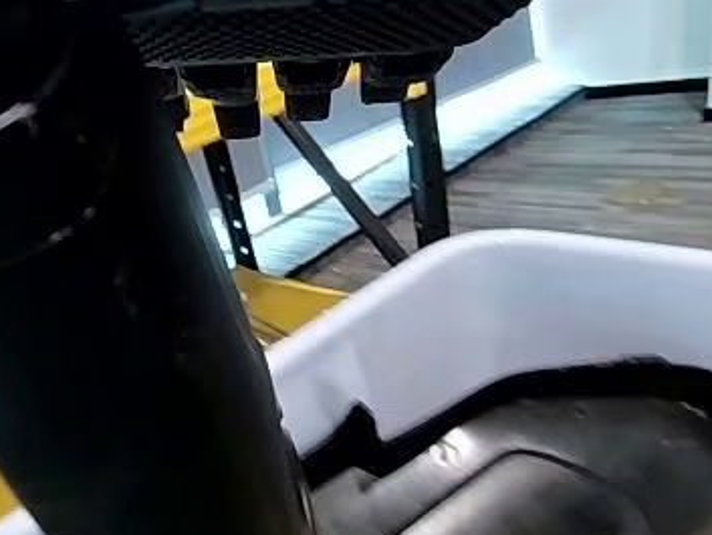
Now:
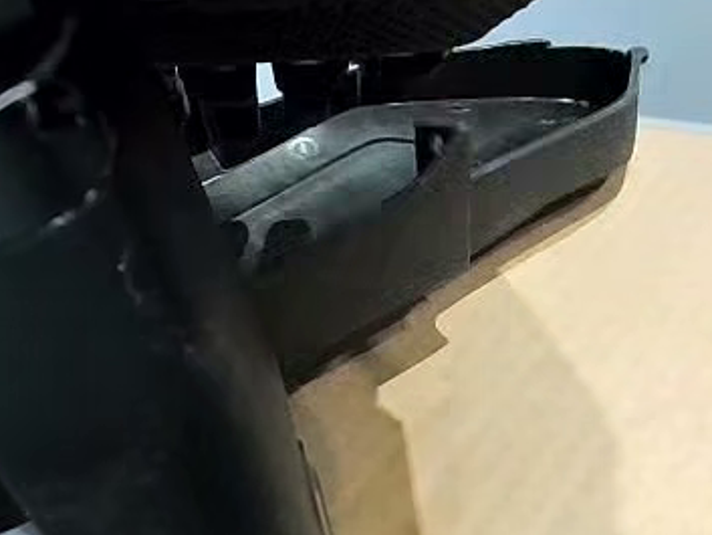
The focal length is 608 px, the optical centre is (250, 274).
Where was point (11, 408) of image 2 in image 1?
on the gripper
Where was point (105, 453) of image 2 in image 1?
on the gripper
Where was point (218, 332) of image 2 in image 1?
on the gripper
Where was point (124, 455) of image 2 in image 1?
on the gripper
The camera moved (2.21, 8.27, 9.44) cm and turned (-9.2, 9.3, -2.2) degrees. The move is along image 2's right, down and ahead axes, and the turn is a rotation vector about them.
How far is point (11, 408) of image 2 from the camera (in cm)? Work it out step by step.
In image 1: it moves with the camera, so can't triangulate
Depth by eye ≈ 6.0 cm
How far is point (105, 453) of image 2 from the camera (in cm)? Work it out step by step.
In image 1: it moves with the camera, so can't triangulate
Depth by eye ≈ 6.4 cm
